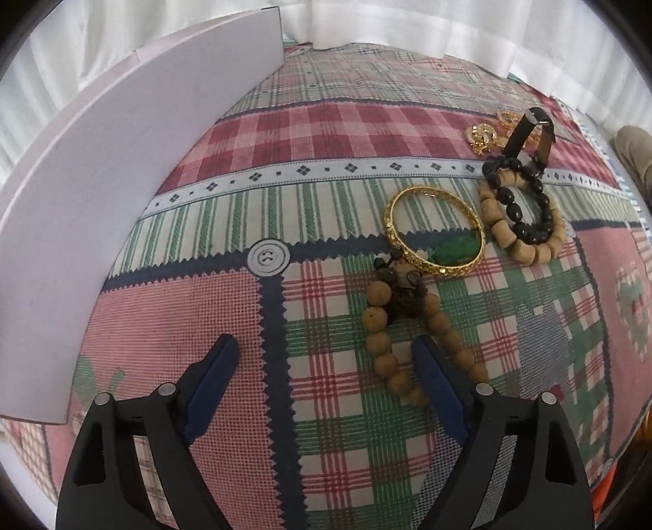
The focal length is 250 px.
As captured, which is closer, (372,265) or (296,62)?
(372,265)

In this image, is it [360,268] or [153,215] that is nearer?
[360,268]

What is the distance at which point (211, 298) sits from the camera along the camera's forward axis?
123mm

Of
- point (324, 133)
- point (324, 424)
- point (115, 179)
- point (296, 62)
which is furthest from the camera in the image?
point (296, 62)

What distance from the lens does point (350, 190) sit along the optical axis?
0.151m

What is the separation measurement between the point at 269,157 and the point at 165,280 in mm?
110

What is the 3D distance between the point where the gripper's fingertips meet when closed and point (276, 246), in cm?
5.5

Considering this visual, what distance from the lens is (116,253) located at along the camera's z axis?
0.137 meters

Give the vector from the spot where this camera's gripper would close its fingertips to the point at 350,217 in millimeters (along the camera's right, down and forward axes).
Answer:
(16, -65, 12)

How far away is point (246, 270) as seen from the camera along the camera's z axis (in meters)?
0.130

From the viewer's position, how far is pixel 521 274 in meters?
0.124

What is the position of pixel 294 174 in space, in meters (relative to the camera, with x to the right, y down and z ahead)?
(-0.019, -0.063, 0.158)

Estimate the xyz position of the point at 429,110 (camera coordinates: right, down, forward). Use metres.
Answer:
(0.107, -0.162, 0.201)

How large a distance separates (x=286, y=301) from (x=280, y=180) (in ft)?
0.271

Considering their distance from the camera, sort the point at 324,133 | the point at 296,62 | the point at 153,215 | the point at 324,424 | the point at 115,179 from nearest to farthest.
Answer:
the point at 324,424 < the point at 115,179 < the point at 153,215 < the point at 324,133 < the point at 296,62

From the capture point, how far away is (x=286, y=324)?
0.117m

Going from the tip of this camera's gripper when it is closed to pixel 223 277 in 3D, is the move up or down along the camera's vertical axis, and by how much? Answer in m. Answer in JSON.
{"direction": "up", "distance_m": 0.031}

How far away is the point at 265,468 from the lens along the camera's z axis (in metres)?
0.086

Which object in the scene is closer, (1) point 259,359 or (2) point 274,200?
(1) point 259,359

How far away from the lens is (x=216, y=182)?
159 millimetres

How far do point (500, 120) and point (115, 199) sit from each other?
38.1 centimetres

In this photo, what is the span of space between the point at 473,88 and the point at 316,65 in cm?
22.7

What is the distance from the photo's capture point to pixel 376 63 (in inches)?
10.31

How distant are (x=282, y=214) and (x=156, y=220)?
96 mm

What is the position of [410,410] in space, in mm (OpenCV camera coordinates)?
(40, 65, 98)

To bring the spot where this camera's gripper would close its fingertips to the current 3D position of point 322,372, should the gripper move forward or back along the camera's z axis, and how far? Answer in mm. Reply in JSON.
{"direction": "back", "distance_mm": 23}

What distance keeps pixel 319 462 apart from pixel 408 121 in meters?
0.253
